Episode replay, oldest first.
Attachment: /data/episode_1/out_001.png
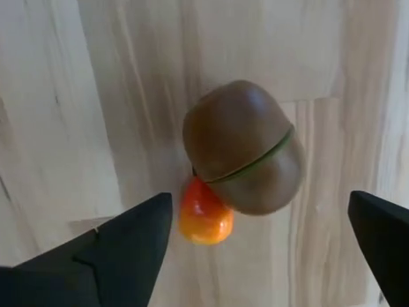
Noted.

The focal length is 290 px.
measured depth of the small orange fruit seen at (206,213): 14.9 centimetres.
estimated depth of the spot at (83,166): 16.6 centimetres.
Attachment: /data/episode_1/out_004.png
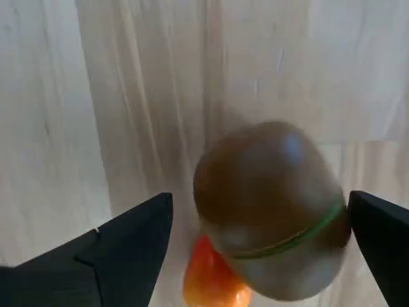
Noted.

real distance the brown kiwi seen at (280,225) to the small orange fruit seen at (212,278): 4.4 centimetres.
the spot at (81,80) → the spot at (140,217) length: 6.7 centimetres.
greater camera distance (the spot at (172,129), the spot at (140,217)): The spot at (172,129).
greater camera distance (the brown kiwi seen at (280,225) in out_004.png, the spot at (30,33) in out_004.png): The spot at (30,33) in out_004.png.
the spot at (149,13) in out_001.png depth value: 14.3 centimetres.
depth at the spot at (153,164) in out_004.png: 13.1 centimetres.
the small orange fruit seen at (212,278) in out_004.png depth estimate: 11.6 centimetres.
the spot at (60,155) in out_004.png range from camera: 13.0 centimetres.
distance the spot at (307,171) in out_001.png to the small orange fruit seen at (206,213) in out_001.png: 7.3 centimetres.
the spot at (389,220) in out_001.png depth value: 7.6 centimetres.
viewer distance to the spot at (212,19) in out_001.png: 14.6 centimetres.
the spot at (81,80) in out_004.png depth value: 12.0 centimetres.
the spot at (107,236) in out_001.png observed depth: 7.3 centimetres.
